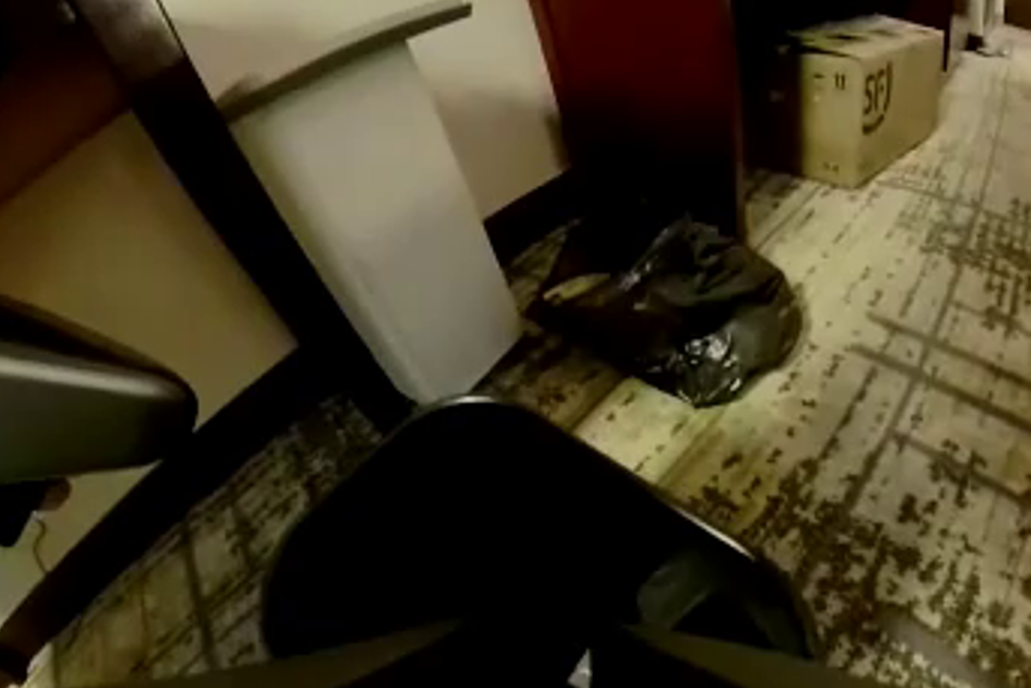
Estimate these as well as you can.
Is the breadth of the tied black trash bag smaller than 0.3 m? (yes/no)
Yes.
